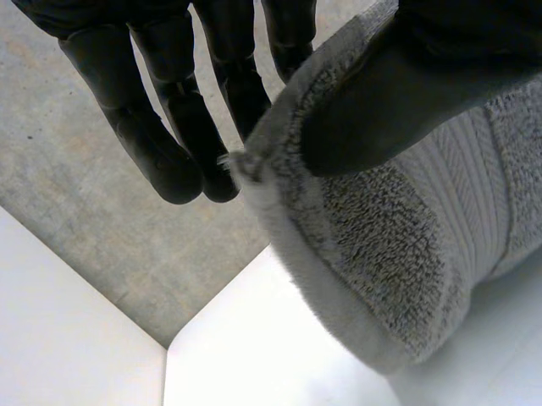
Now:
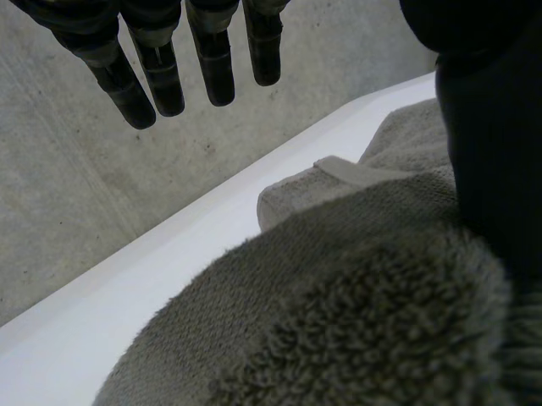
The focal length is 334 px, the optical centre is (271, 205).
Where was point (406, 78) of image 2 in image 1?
out of view
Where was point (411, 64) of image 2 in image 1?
out of view
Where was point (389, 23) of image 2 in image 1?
out of view
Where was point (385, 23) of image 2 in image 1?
out of view
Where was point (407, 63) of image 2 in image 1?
out of view
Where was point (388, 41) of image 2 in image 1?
out of view
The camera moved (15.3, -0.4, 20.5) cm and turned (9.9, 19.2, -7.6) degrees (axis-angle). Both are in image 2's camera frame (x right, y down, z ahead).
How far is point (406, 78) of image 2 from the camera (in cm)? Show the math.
In image 1: out of view, so can't triangulate
Depth ~ 104.7 cm
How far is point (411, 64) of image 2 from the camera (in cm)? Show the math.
In image 1: out of view, so can't triangulate
Depth ~ 106.3 cm
